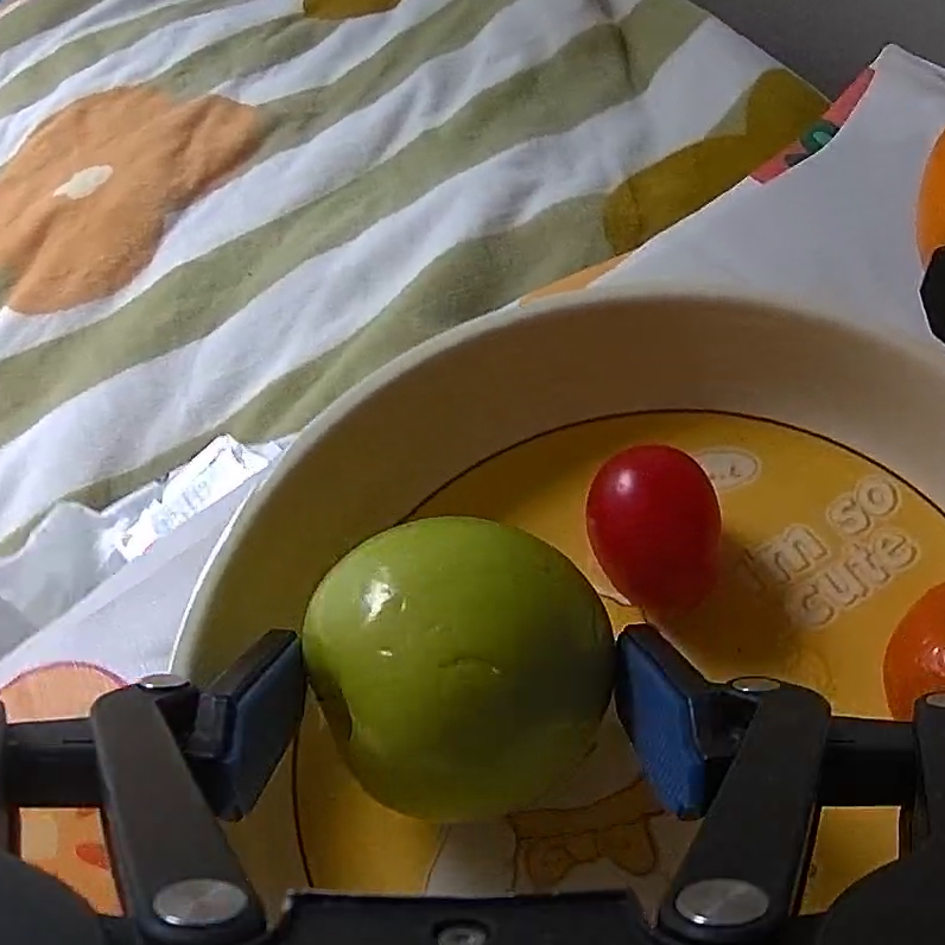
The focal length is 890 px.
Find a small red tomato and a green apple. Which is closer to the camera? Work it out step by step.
Small red tomato: pixel (651, 501), depth ≈ 17.7 cm
Green apple: pixel (460, 651), depth ≈ 13.0 cm
Compare the depths: 13.0 < 17.7
Answer: green apple
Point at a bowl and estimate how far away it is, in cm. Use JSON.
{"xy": [868, 468], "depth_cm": 20.0}
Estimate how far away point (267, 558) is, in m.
0.182
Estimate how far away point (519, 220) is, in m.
0.538
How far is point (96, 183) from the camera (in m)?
0.643
